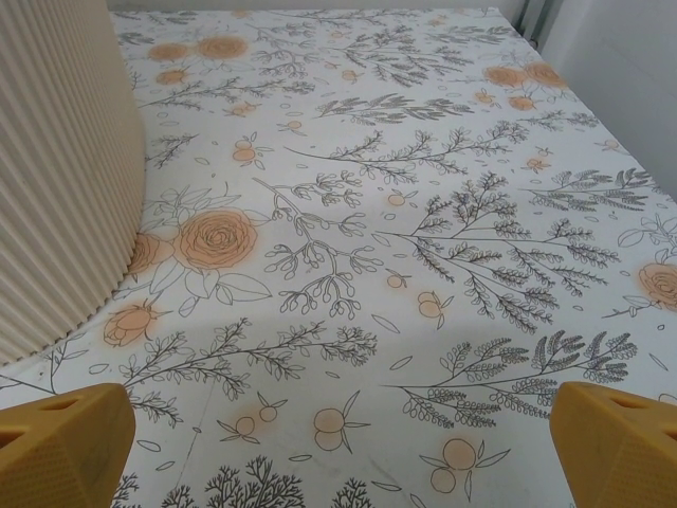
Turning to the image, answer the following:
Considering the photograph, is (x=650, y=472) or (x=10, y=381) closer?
(x=650, y=472)

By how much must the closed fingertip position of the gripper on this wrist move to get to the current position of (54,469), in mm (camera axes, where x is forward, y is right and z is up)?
(-23, -49, -3)

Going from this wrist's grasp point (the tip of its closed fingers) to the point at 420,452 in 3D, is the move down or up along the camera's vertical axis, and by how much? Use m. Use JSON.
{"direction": "down", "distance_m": 0.037}

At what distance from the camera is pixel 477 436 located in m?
0.152

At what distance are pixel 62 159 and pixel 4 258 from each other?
0.121ft

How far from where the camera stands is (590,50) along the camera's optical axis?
42.7 centimetres

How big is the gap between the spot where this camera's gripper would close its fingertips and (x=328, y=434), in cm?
6.5

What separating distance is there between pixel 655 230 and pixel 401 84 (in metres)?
0.188

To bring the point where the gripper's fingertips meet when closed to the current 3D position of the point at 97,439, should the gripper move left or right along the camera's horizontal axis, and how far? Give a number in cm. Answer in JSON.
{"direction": "left", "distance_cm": 4.9}

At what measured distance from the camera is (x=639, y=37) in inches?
15.25

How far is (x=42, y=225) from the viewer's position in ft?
0.445

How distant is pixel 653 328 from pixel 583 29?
0.370 metres

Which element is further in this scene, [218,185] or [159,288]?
[218,185]

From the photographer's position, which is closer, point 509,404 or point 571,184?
point 509,404

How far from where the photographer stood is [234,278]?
190 mm

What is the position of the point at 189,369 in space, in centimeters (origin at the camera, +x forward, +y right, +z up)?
(16.2, -5.9, -4.6)

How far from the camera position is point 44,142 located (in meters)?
0.129

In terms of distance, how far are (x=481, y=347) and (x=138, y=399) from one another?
0.450ft

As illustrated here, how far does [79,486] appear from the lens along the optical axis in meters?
0.077

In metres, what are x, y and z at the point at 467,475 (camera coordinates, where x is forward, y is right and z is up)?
(0.143, 0.044, -0.077)

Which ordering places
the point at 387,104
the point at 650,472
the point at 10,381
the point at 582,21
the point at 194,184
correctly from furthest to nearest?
the point at 582,21, the point at 387,104, the point at 194,184, the point at 10,381, the point at 650,472

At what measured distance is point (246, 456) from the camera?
0.144 meters

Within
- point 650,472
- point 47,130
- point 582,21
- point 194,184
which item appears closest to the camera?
point 650,472

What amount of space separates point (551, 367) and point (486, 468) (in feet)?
0.171

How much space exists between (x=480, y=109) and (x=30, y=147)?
0.264 m

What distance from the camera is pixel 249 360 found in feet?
0.545

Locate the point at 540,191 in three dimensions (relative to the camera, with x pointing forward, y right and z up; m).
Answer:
(0.240, 0.116, 0.036)
